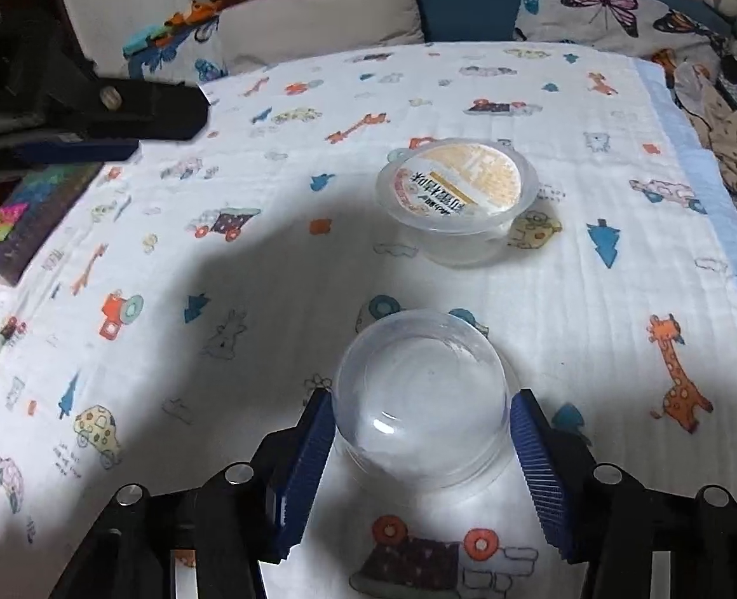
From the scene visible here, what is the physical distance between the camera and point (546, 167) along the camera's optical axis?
0.672 feet

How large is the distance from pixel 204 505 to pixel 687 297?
192 millimetres

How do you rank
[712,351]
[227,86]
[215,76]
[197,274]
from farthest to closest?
[215,76], [227,86], [197,274], [712,351]

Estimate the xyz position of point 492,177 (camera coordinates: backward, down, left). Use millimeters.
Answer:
(-163, -55, -54)

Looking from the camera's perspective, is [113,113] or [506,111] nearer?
[113,113]

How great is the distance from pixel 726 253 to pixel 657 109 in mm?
174

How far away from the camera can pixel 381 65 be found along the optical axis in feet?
1.197

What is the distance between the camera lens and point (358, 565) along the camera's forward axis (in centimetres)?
10.7

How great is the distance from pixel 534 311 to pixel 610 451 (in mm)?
65

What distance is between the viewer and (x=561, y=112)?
24.4cm

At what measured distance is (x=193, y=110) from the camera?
103mm

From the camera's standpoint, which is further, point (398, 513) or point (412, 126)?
point (412, 126)

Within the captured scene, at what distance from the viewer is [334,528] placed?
0.116m

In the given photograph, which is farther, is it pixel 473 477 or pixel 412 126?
pixel 412 126

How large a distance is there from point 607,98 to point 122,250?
15.93 inches

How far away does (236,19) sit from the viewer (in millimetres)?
926

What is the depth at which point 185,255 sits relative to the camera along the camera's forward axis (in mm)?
227

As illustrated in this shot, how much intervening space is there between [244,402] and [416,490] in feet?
0.258

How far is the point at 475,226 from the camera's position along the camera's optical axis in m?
0.152

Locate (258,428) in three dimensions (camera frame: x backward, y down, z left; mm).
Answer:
(-146, 50, 44)

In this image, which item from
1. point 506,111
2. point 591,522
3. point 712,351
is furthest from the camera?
point 506,111

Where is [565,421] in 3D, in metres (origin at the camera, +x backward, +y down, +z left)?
(-0.120, 0.043, -0.067)

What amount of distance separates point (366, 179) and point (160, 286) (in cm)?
14.2
